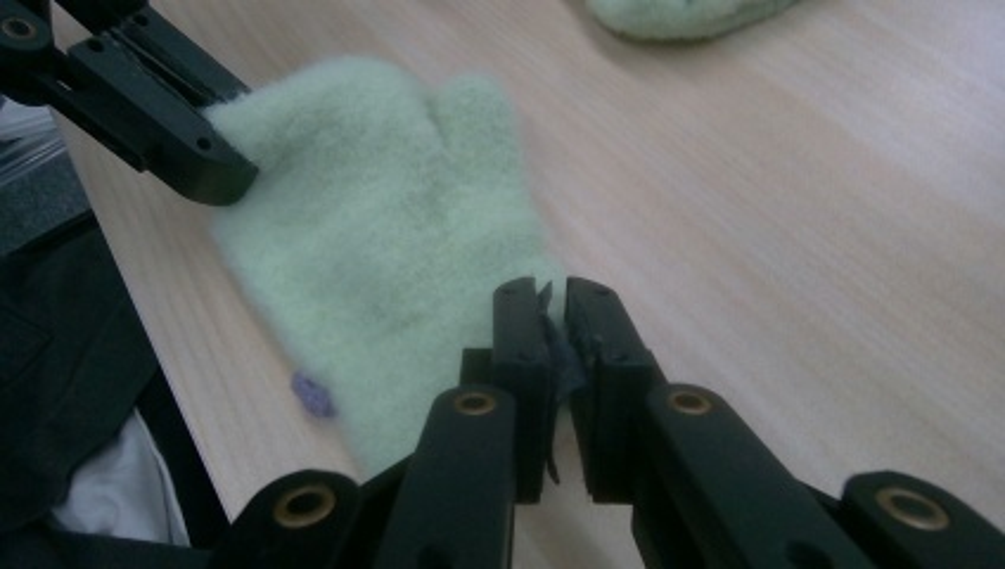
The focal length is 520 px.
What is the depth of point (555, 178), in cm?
15.0
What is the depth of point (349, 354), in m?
0.11
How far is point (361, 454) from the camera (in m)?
0.10
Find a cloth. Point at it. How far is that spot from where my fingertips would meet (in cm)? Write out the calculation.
Where the fingertips would meet: at (542, 314), depth ≈ 11.2 cm
Cloth: at (378, 231), depth ≈ 11.7 cm
Forward = object depth − fingertip depth = 11.7 − 11.2 = 0.5 cm
Right of the fingertips ≈ -3.7 cm
Down from the fingertips ≈ -1.9 cm
Distance = √(forward² + right² + down²) = √(0.5² + (-3.7)² + (-1.9)²) = 4.2 cm
